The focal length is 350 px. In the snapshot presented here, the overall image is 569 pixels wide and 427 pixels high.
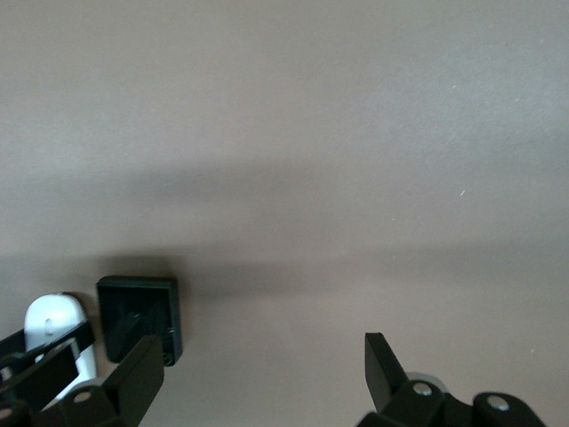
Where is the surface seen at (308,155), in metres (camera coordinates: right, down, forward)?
(0.017, -0.049, 0.281)

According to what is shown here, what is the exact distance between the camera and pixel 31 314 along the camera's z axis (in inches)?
12.29

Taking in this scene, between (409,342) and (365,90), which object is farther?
(409,342)

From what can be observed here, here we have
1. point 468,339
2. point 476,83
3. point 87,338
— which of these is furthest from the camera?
point 87,338

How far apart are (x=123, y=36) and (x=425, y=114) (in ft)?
0.824

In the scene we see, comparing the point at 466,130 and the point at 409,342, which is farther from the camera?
the point at 409,342

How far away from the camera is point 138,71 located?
0.929ft

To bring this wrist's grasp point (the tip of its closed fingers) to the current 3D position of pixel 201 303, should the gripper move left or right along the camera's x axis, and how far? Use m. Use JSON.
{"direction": "left", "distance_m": 0.068}

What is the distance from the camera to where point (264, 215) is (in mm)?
295

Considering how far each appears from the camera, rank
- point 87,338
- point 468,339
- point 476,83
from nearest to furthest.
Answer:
1. point 476,83
2. point 468,339
3. point 87,338

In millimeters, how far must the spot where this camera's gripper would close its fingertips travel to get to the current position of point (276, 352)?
169

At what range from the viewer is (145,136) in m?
0.293

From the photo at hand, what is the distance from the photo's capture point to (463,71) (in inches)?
10.11

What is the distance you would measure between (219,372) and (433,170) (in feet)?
0.876

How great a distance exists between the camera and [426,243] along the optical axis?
0.284 m

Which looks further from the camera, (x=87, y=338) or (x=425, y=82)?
(x=87, y=338)

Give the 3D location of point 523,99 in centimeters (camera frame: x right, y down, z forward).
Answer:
(17.8, -8.7, 25.6)

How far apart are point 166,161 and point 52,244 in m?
0.142

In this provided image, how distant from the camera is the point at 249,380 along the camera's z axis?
1.074 feet

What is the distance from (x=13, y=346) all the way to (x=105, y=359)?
0.077m

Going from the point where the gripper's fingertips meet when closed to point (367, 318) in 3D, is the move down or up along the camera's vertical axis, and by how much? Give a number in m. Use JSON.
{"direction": "down", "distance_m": 0.031}

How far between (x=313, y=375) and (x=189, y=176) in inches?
8.41

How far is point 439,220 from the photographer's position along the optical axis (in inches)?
11.01

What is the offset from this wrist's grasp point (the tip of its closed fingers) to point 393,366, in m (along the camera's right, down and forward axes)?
(0.048, -0.007, -0.045)

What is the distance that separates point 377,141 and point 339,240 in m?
0.087

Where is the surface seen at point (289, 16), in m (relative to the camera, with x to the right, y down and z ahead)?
(0.002, -0.153, 0.263)

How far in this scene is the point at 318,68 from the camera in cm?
26.8
